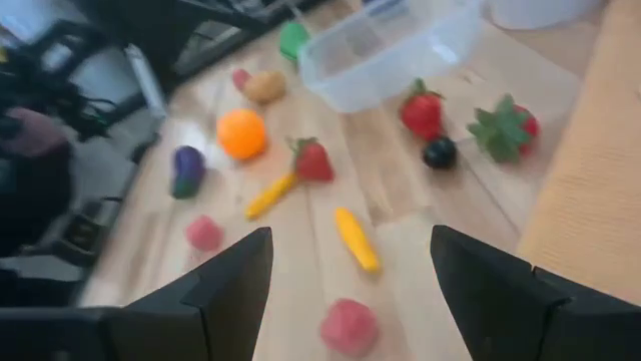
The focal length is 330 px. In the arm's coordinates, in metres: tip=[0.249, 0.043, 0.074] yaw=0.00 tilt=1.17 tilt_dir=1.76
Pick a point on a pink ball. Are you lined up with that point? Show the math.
Pink ball: pixel (351, 325)
Spot straight below the gripper: (417, 334)
Offset right in the image ~ -0.031 m
Offset up in the image ~ 0.002 m
Image right, in the arm's axes = (cos(yaw), sin(yaw)) = (cos(0.00), sin(0.00)) = (1.000, 0.000)
Image up, in the arm's axes = (-sin(yaw), cos(yaw)) = (0.000, 1.000)
Move = offset right * image right + offset up * image up = -0.031 * (1.000, 0.000) + 0.002 * (0.000, 1.000) = (-0.031, 0.002) m
New position = tip + move = (0.249, 0.043) + (-0.031, 0.002) = (0.218, 0.045) m
Length of the move = sqrt((-0.031)**2 + 0.002**2) = 0.031 m
Lined up (within 0.02 m)? 0.031 >= 0.02, so no
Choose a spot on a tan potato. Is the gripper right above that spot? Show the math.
Tan potato: pixel (263, 89)
Spot straight below the gripper: (417, 334)
Offset right in the image ~ -0.132 m
Offset up in the image ~ 0.318 m
Image right, in the arm's axes = (cos(yaw), sin(yaw)) = (cos(0.00), sin(0.00)) = (1.000, 0.000)
Image up, in the arm's axes = (-sin(yaw), cos(yaw)) = (0.000, 1.000)
Move = offset right * image right + offset up * image up = -0.132 * (1.000, 0.000) + 0.318 * (0.000, 1.000) = (-0.132, 0.318) m
New position = tip + move = (0.249, 0.043) + (-0.132, 0.318) = (0.117, 0.361) m
Length of the move = sqrt((-0.132)**2 + 0.318**2) = 0.344 m
Lined up (within 0.02 m)? 0.344 >= 0.02, so no
